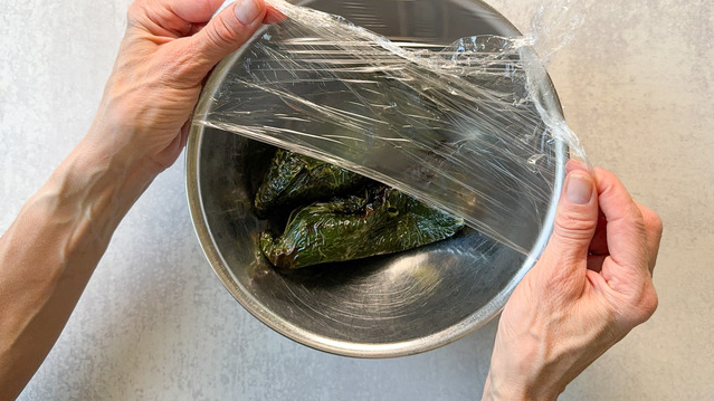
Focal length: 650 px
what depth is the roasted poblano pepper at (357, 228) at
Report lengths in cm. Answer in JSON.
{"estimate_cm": 42.3}
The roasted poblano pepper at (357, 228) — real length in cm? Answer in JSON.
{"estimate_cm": 13.3}
